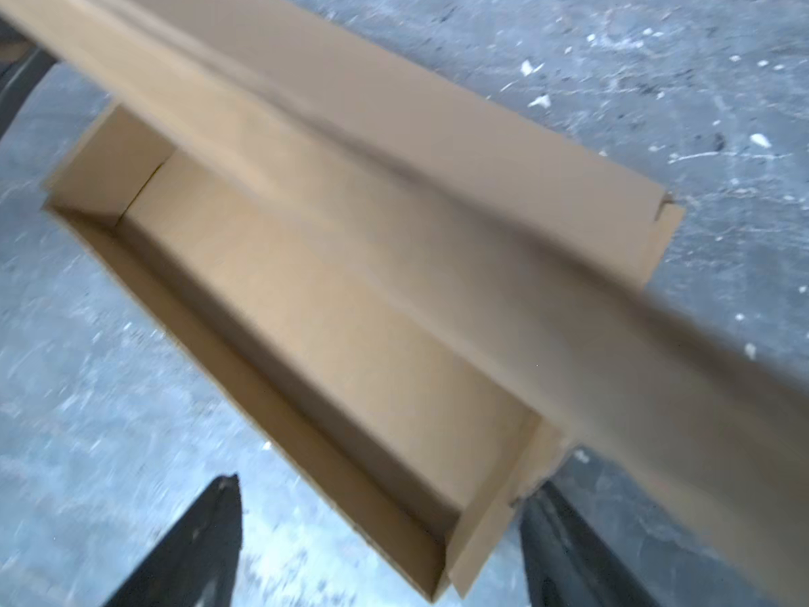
Q1. Along the gripper's pointing direction, would the box at column 403, row 433 lie beyond a 40 mm advance? Write 1 for yes and 0 for no.
A1. 1

Q2. how far sideways is the box at column 403, row 433 from the tool tip
[mm] No need to be exact. Leave out the unit. Use signs: + is right.
A2. 7

